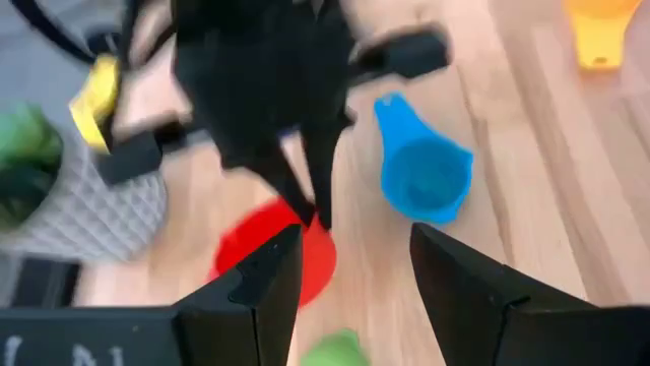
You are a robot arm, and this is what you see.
Suppose the image is cut in two down the middle and only the left piece is saved. Is the orange cup near (601, 16) in the saved piece?

no

From the camera's view, the orange cup near (601, 16) is not on which side of the blue cup near (428, 163): left or right?

left

Scanning the photo from its left edge to its right, does the centre come before or after the blue cup near (428, 163)?

before

